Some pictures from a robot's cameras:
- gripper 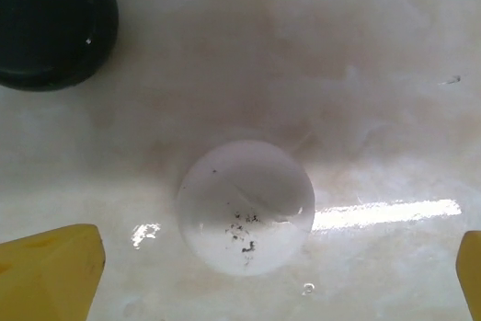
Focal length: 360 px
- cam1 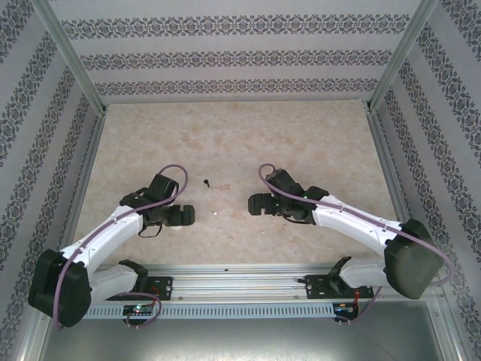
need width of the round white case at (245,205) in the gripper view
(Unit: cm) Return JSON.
{"value_cm": 4.8}
